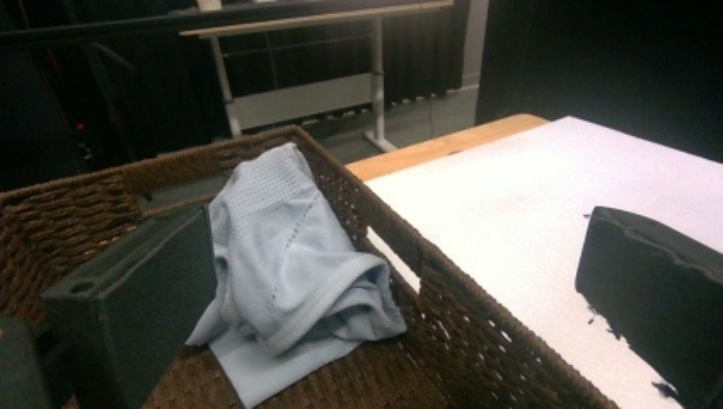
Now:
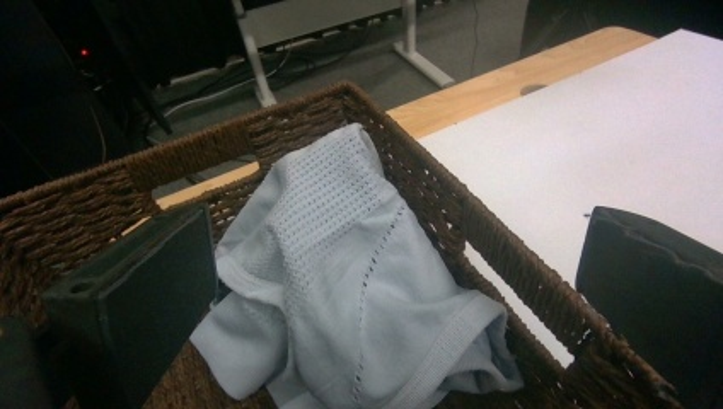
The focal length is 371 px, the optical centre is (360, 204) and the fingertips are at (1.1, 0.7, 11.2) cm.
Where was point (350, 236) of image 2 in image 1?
[279, 211]
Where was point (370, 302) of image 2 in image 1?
[289, 254]
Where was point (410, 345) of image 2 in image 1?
[312, 276]
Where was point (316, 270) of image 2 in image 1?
[252, 227]
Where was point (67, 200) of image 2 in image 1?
[72, 194]
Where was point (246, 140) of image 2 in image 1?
[215, 162]
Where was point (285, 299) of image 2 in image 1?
[228, 247]
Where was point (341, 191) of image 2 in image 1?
[276, 181]
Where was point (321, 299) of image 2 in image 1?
[253, 244]
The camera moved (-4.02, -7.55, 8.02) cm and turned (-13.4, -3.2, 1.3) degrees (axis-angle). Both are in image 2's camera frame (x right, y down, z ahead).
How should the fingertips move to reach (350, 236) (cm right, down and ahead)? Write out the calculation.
Same point in image 1: (279, 211)
Lens distortion: small
Without the rotation = (279, 211) rotated by (13.4, 3.2, -1.3) degrees = (298, 125)
Parallax in y = 125 - 236 = -111 px
Pixels from centre = 125 - 204 = -79 px
Depth = (focal length * move down - pixels from centre * move ahead) / parallax = (371 * (-7.55) - (-79) * 8.02) / (-111) = (-2801.05 - (-633.58)) / (-111) = -2167.47 / (-111) = 19.5 cm
Right of the camera = (x - centre x) * depth / focal length = (350 - 360) * 19.5 / 371 = -0.5 cm
Down from the camera = (y - centre y) * depth / focal length = (236 - 204) * 19.5 / 371 = 1.7 cm
Offset = (right, down, depth) - fingertips = (-0.5, 1.7, 19.5) - (1.1, 0.7, 11.2) = (-1.6, 1.0, 8.3) cm
Is that point where the fingertips would close? no
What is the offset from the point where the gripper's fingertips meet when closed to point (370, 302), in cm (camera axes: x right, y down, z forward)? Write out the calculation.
Same point in image 1: (289, 254)
Lens distortion: small
Without the rotation = (289, 254) rotated by (13.4, 3.2, -1.3) degrees = (311, 168)
Parallax in y = 168 - 302 = -134 px
Pixels from centre = 168 - 204 = -36 px
Depth = (focal length * move down - pixels from centre * move ahead) / parallax = (371 * (-7.55) - (-36) * 8.02) / (-134) = (-2801.05 - (-288.72)) / (-134) = -2512.33 / (-134) = 18.7 cm
Right of the camera = (x - centre x) * depth / focal length = (370 - 360) * 18.7 / 371 = 0.5 cm
Down from the camera = (y - centre y) * depth / focal length = (302 - 204) * 18.7 / 371 = 4.9 cm
Offset = (right, down, depth) - fingertips = (0.5, 4.9, 18.7) - (1.1, 0.7, 11.2) = (-0.6, 4.2, 7.5) cm
Is that point where the fingertips would close? no
